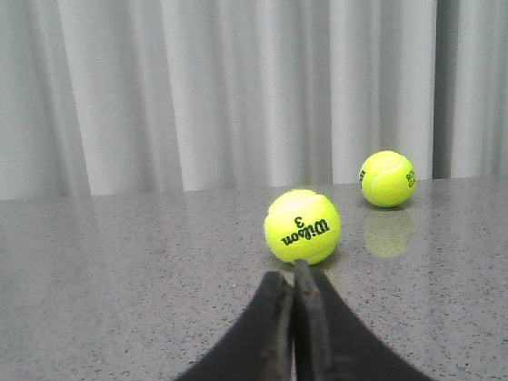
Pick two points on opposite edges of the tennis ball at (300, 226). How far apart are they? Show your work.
Real size ≈ 6.7 cm
Endpoints: (263, 226), (340, 226)
Size in the image = 340 − 263 = 77 px
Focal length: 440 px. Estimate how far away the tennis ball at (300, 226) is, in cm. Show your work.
Depth = focal length × real size ÷ size in the image = 440 × 6.7 ÷ 77 = 38.3 cm
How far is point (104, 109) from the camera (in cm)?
65.1
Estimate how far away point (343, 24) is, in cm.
60.0
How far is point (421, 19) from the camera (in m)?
0.599
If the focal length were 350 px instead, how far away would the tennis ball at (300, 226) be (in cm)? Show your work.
Depth = focal length × real size ÷ size in the image = 350 × 6.7 ÷ 77 = 30.5 cm
